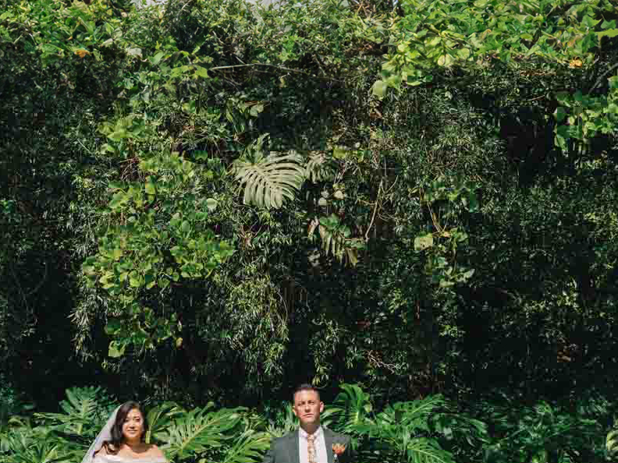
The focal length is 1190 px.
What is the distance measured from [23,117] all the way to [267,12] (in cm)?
221

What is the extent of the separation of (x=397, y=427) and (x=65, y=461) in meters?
2.51

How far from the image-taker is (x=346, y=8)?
9756 millimetres

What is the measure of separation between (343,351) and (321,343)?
1.29ft

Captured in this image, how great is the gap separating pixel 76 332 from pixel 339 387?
242 cm

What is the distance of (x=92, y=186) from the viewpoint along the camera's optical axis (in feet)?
31.3

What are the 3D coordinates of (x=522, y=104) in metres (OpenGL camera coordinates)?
(1.67, 0.99, -9.63)

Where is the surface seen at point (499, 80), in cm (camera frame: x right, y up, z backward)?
(146, 116, -946)

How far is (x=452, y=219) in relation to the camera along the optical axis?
9623 millimetres

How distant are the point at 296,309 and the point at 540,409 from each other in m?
2.15

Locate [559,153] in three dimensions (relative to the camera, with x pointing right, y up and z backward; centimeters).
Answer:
(202, 63, -991)

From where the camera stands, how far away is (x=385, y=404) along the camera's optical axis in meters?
10.5

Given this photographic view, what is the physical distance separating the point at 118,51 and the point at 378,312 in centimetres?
305

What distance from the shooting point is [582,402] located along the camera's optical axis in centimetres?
965

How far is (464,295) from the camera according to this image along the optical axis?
10.4 metres

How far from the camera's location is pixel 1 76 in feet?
32.2

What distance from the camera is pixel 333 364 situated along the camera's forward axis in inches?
411

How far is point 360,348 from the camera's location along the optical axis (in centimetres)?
1012
